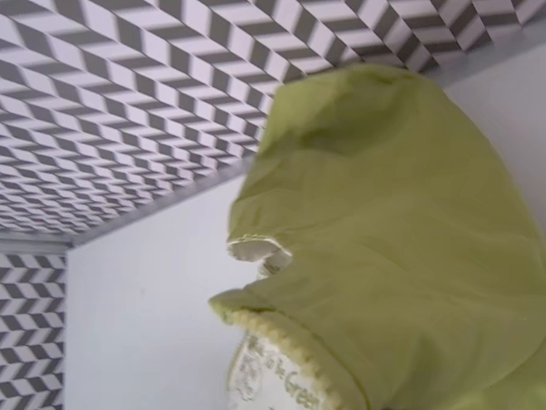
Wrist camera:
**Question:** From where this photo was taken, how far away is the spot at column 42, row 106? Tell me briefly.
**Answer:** The depth is 388 millimetres.

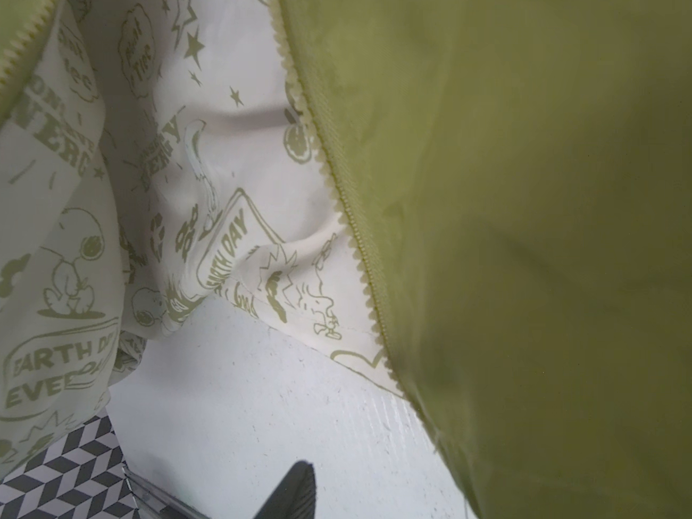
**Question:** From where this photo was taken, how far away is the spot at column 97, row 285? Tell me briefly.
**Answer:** The depth is 191 millimetres.

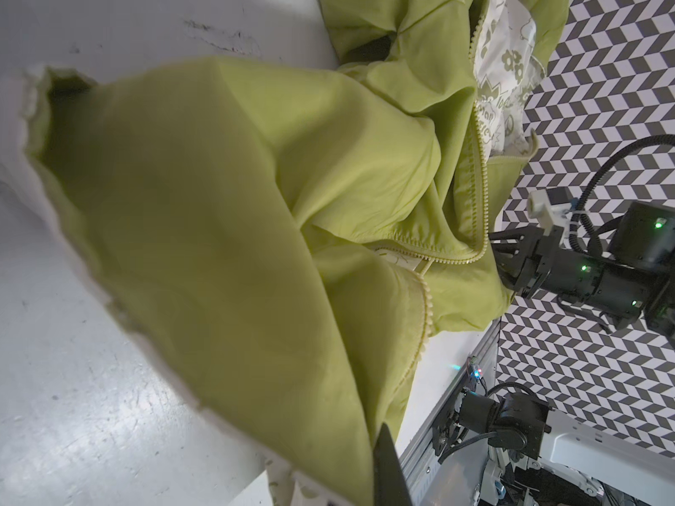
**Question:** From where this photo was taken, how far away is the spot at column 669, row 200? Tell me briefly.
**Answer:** The depth is 489 millimetres.

